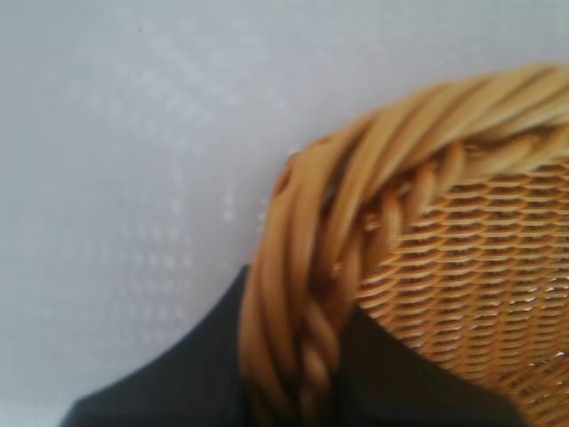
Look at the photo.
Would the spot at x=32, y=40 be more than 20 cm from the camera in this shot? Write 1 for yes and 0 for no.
0
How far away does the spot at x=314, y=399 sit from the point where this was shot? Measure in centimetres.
Around 8.2 cm
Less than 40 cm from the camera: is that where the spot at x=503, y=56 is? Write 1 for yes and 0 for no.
1
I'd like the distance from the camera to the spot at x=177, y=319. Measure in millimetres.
Around 180 mm
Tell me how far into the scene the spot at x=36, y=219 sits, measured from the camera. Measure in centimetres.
Around 14.3 cm
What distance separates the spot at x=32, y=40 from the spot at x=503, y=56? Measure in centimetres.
Around 17.0 cm
